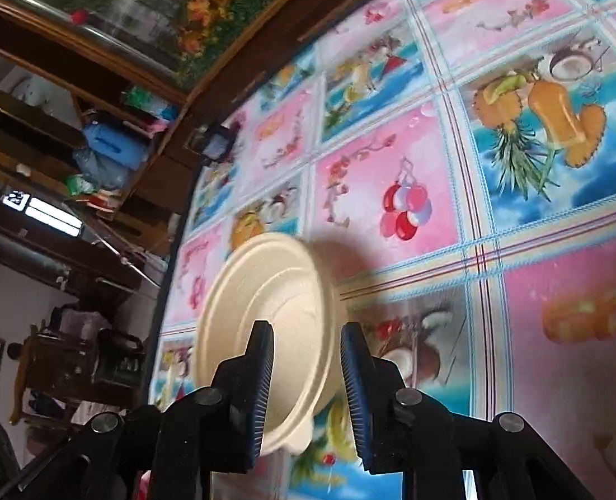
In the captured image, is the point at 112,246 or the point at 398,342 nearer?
the point at 398,342

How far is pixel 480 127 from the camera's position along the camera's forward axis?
0.627 ft

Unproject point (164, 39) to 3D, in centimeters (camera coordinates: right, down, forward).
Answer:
(-56.6, -83.1, 109.4)

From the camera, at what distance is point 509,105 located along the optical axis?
17.8cm

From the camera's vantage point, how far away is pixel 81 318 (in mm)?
3089

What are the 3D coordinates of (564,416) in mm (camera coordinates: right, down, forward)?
(108, 70, 102)

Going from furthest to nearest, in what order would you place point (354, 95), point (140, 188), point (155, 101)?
point (140, 188), point (155, 101), point (354, 95)

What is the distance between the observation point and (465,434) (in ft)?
0.23

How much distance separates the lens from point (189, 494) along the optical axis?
49 millimetres

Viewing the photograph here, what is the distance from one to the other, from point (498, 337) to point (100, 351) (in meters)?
1.23

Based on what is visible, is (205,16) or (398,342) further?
(205,16)

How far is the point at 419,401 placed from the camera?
7.5cm

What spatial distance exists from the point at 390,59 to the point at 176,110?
1290 mm

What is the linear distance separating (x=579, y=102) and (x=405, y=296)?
15.9cm

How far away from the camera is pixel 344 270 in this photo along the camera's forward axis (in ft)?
0.78

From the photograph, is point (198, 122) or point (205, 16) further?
point (198, 122)

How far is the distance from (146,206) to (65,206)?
0.60 metres

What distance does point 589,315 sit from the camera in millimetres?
111

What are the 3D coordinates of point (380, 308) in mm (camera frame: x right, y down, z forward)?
(43, 35, 201)

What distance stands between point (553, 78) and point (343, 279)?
7.81 inches

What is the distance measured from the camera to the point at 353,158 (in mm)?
275

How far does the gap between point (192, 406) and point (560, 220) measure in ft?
0.56

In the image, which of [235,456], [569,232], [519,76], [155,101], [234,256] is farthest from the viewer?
[155,101]
